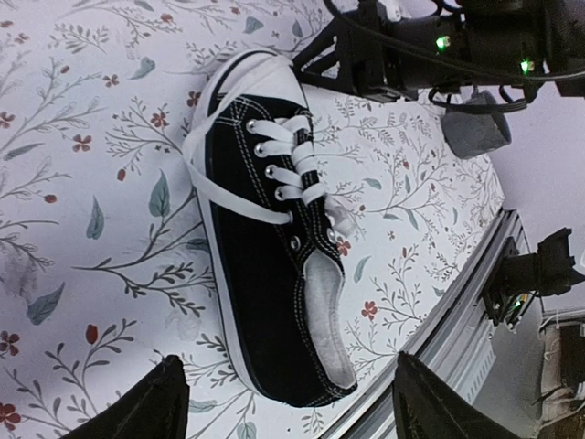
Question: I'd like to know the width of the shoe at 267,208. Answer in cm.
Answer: The real-world width of the shoe at 267,208 is close to 8.3 cm.

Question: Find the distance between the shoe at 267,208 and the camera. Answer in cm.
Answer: Relative to the camera, the shoe at 267,208 sits at a depth of 19.5 cm.

